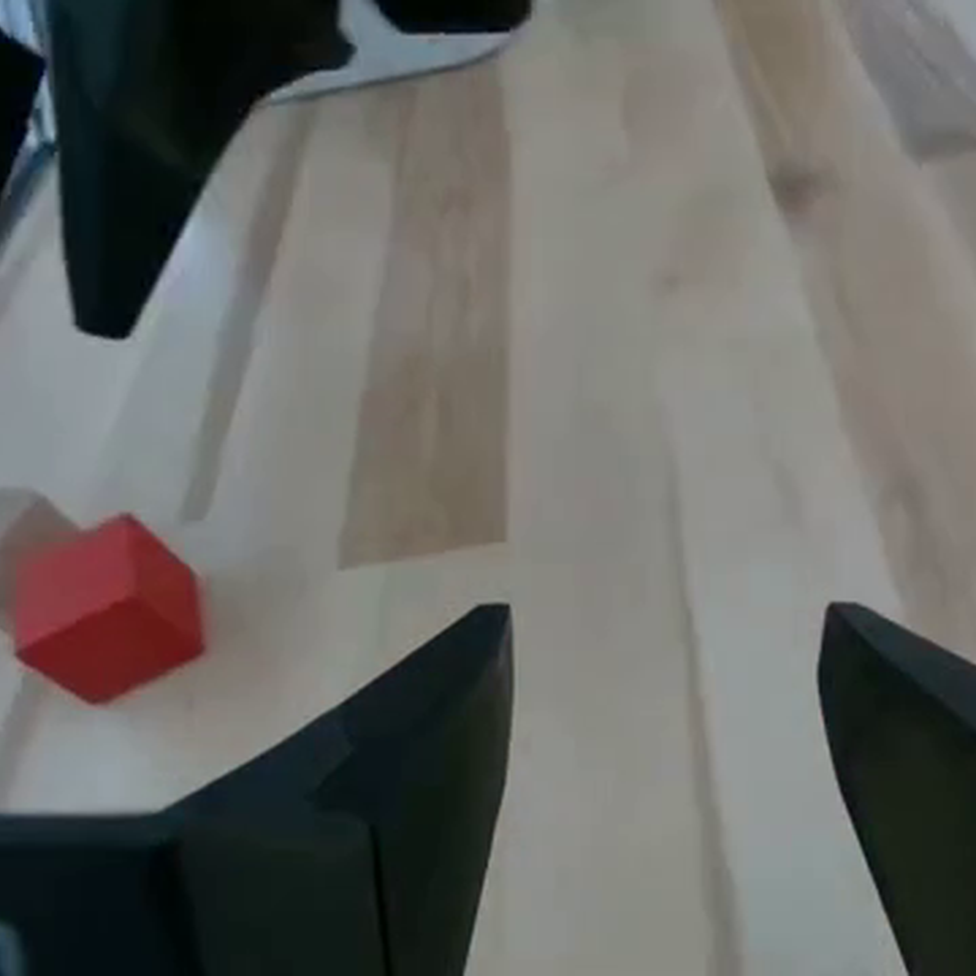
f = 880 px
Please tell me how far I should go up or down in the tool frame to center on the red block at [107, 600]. Down 3.8 cm
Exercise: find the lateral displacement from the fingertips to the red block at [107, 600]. Left 12.1 cm
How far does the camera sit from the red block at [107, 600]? Approx. 20.1 cm
